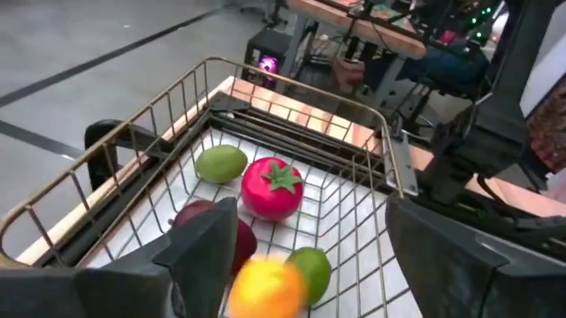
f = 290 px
Which one is closer to the lens, pixel 271,63 or pixel 126,287, in this image?
=> From the camera's viewpoint, the closer of pixel 271,63 and pixel 126,287 is pixel 126,287.
Could you figure out which of pixel 41,33 and pixel 42,160 is farther away?
=> Between pixel 42,160 and pixel 41,33, the one that lies farther from the camera is pixel 41,33.
Which one's nearer, pixel 479,274 or pixel 313,35?
=> Comparing how far pixel 479,274 and pixel 313,35 are from the camera, the nearer is pixel 479,274.
Measure pixel 42,160 to pixel 41,33, straight line. No need to be exact.
=> The real-world distance between pixel 42,160 and pixel 41,33 is approximately 1.4 m.
Determine whether pixel 79,26 is positioned at a distance of less than 5 m from the camera. Answer yes or no.
=> Yes.
how far pixel 126,287 from pixel 313,35
No need to be exact.
=> The distance separating pixel 126,287 and pixel 313,35 is roughly 2.8 m.
